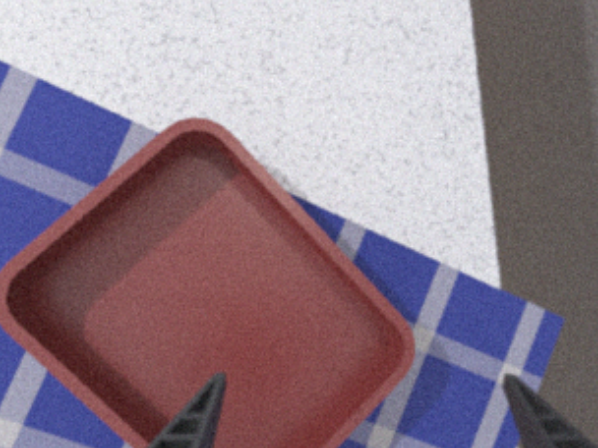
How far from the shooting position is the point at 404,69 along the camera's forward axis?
281 mm

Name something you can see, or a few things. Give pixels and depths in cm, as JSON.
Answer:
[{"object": "tray", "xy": [205, 305], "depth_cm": 25.3}]

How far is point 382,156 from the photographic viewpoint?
0.275 meters

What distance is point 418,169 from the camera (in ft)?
0.907

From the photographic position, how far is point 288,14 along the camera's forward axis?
0.277m

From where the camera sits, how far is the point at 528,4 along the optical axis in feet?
2.617

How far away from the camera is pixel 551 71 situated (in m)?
0.747
